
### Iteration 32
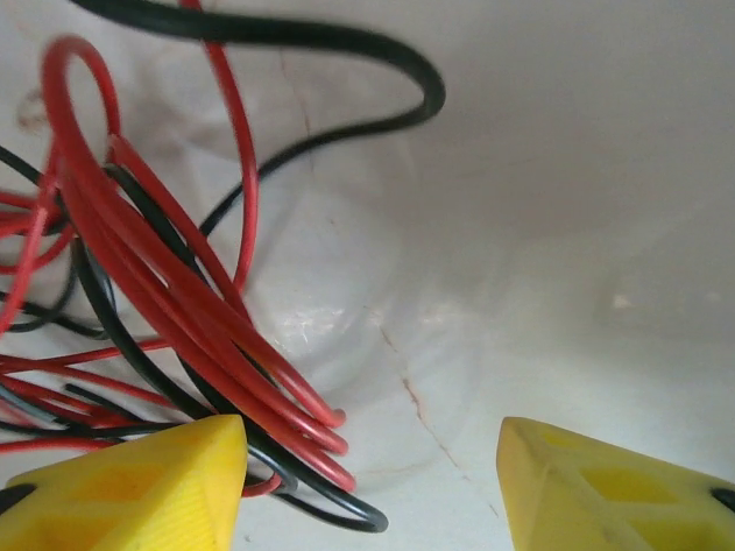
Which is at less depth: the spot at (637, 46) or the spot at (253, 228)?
The spot at (637, 46) is closer.
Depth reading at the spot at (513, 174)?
3.8 inches from the camera.

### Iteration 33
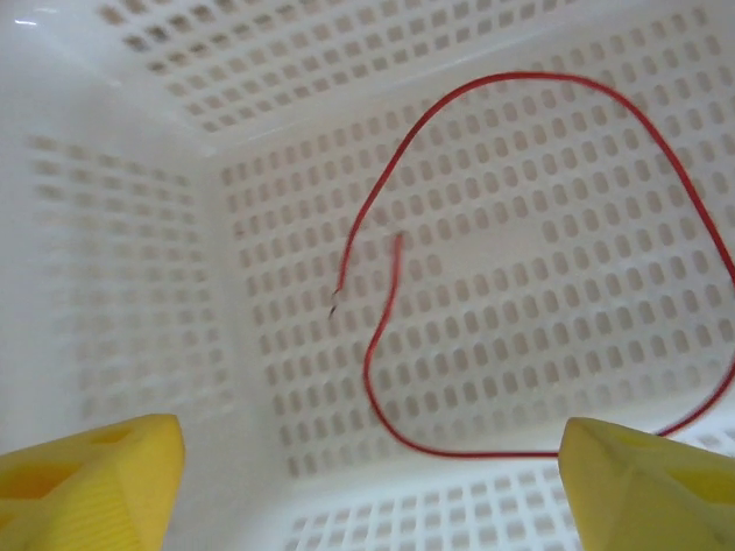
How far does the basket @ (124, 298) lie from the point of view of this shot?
Its depth is about 7.3 inches.
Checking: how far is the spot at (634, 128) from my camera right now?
It's 8.4 inches away.

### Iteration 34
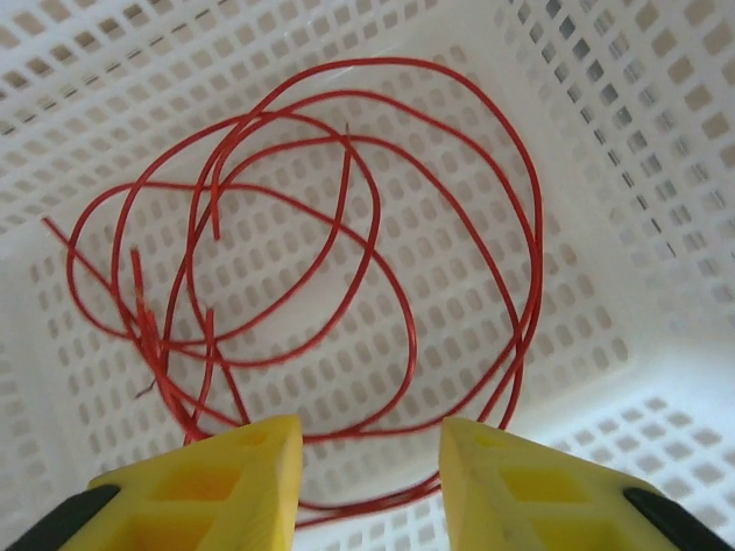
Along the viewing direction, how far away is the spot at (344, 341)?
Approximately 8.5 inches.
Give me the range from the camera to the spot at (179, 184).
9.1 inches or so.
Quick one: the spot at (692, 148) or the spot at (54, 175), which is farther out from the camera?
The spot at (54, 175) is deeper.
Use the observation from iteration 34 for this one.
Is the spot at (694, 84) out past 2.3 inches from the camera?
yes
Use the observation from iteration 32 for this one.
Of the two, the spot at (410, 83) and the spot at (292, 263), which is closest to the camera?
The spot at (410, 83) is the nearer one.

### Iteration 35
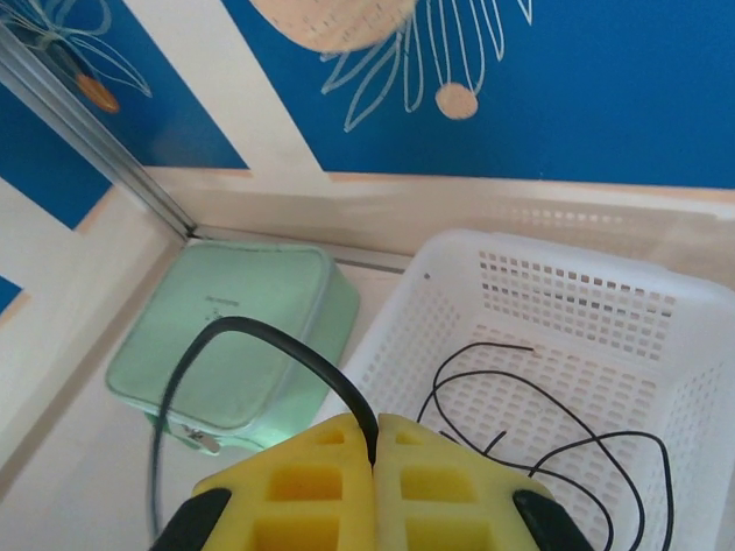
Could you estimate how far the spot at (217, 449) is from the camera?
I'd estimate 18.6 inches.
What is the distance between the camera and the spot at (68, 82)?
Its depth is about 24.1 inches.
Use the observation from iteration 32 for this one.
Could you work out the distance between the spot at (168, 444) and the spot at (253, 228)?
Estimated: 2.2 inches.
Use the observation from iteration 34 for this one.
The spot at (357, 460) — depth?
It's 8.3 inches away.
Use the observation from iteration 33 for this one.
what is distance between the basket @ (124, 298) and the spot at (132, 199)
Roughly 1.9 inches.
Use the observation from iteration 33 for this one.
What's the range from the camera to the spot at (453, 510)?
That's 7.5 inches.
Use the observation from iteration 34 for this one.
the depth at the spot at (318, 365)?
It's roughly 8.5 inches from the lens.
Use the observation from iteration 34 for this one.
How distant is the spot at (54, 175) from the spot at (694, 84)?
Straight line: 10.2 inches.
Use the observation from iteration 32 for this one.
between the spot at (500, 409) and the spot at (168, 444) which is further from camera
I think the spot at (500, 409).
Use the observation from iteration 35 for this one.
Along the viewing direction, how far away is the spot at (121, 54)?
20.1 inches.
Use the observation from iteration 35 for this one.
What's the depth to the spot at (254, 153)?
It's 22.4 inches away.
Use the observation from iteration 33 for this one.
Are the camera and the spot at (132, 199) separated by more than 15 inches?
no
